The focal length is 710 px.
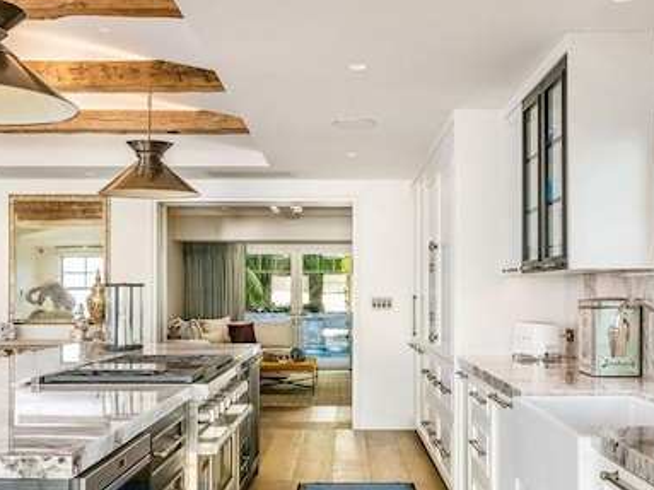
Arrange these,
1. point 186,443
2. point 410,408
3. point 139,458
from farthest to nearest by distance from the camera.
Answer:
point 410,408 > point 186,443 > point 139,458

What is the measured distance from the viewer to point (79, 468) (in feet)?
5.15

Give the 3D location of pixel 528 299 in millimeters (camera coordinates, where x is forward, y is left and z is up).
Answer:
(4136, -1178, -320)

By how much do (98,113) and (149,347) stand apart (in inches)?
71.5

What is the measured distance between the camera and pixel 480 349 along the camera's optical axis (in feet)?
13.4

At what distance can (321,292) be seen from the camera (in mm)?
11887

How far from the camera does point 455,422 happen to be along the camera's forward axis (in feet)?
13.2

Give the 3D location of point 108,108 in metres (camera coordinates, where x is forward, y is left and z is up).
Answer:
(5.47, 1.64, 1.02)

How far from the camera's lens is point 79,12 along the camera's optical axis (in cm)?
308

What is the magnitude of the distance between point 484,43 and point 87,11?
1674mm

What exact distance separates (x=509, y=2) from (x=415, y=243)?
12.5ft

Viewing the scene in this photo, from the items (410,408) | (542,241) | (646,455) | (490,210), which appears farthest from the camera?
(410,408)

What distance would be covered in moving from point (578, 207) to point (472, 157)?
125cm

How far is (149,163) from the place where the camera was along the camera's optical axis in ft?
13.1

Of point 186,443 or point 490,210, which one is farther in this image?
point 490,210

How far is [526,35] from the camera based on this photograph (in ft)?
9.77

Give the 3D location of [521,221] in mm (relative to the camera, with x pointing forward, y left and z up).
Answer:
(3770, -1032, 125)

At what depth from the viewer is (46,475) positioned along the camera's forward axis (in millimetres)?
1543

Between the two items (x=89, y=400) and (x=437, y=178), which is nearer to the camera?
(x=89, y=400)

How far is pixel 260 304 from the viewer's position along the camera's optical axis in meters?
12.0

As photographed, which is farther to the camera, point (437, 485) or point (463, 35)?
point (437, 485)

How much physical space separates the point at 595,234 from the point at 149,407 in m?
1.90

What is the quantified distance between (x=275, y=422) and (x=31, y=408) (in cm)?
497
